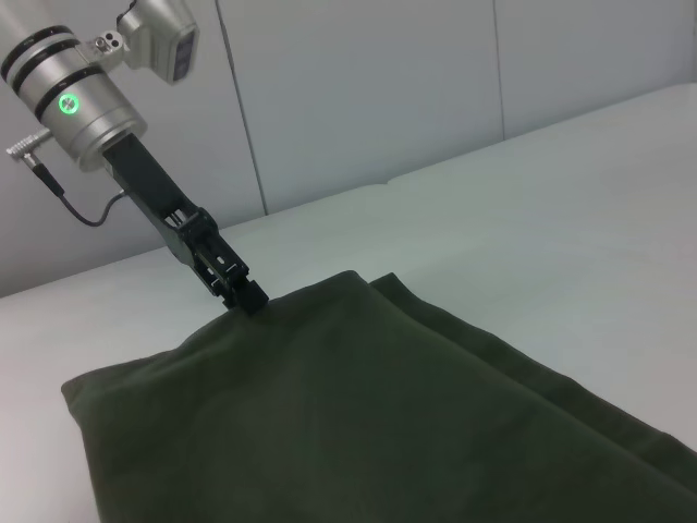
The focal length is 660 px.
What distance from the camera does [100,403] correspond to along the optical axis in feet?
1.414

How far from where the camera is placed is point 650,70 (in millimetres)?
1058

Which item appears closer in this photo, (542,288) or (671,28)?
(542,288)

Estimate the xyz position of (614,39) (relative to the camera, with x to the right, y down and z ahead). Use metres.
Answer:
(0.394, -0.340, 1.010)

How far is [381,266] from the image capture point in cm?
60.1

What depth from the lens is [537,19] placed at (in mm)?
941

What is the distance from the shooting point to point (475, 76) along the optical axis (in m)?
0.923

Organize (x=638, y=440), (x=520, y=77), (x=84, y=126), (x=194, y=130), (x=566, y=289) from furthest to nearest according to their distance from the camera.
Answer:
(x=520, y=77) → (x=194, y=130) → (x=566, y=289) → (x=84, y=126) → (x=638, y=440)

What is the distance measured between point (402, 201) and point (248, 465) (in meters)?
0.475

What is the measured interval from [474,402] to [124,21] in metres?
0.343

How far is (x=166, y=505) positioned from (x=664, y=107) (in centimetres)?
90.7

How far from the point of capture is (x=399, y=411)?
0.379 meters

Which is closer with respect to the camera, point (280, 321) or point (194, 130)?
point (280, 321)

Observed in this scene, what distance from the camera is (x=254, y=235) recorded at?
29.65 inches

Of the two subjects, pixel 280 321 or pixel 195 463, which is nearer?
pixel 195 463

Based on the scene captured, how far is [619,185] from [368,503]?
49.7 cm

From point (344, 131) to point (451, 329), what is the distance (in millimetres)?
460

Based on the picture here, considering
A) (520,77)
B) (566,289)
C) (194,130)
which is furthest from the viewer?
(520,77)

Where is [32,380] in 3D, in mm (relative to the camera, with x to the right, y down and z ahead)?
(-245, 89, 506)

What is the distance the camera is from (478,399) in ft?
1.239

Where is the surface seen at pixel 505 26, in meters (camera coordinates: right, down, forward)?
(0.209, -0.329, 0.923)

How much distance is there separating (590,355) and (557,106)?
26.91 inches

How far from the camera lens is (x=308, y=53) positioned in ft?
2.653
